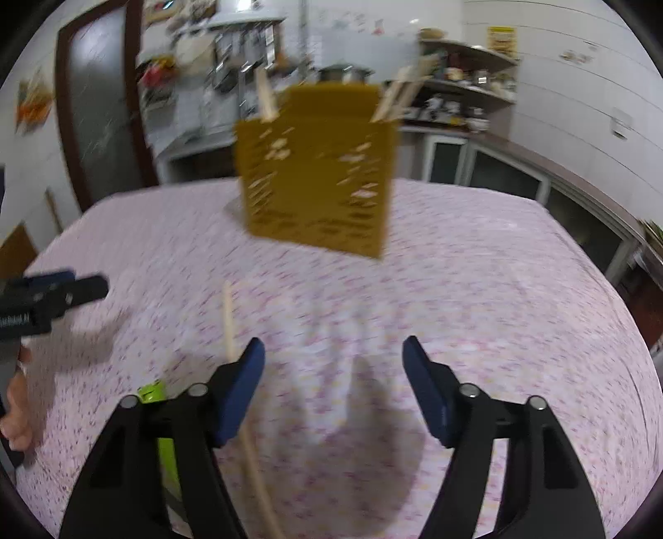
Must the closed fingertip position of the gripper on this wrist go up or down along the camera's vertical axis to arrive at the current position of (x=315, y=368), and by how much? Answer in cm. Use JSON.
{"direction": "down", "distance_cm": 2.5}

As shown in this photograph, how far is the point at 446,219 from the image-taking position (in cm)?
30.5

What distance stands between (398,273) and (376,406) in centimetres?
12.4

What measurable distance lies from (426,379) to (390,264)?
161 mm

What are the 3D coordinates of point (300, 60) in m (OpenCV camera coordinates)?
(-0.178, -1.178, 1.052)

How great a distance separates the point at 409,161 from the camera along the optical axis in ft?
3.953

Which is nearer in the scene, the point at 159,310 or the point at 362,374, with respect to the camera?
the point at 362,374

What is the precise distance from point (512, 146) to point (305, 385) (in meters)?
1.611

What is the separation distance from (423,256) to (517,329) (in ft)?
0.388

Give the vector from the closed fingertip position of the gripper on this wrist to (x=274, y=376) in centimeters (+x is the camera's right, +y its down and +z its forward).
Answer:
(-3.8, 2.9, 2.1)

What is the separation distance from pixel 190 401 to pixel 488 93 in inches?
75.10

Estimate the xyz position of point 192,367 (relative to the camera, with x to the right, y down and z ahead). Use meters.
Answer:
(-0.097, 0.066, 0.150)

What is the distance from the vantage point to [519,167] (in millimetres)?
914

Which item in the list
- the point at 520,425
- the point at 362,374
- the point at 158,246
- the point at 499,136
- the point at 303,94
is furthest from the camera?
the point at 499,136

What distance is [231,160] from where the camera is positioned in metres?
0.894

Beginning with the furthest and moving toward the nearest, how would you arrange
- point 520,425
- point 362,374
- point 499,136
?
point 499,136 → point 362,374 → point 520,425

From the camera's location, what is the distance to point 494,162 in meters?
1.063

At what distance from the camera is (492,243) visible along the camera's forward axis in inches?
10.43

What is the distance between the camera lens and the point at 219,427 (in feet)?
0.200

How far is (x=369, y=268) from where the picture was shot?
233mm

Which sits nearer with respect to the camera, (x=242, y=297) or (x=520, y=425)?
(x=520, y=425)

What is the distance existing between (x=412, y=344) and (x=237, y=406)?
0.247 feet

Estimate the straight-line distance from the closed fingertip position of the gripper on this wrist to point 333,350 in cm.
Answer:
4.0

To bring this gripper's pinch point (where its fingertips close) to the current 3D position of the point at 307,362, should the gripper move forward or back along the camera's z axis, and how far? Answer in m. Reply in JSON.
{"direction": "forward", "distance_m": 0.029}

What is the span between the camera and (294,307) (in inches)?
7.69

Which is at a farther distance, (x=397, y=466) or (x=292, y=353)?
(x=292, y=353)

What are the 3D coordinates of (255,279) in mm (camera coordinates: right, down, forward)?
(-68, 6, 220)
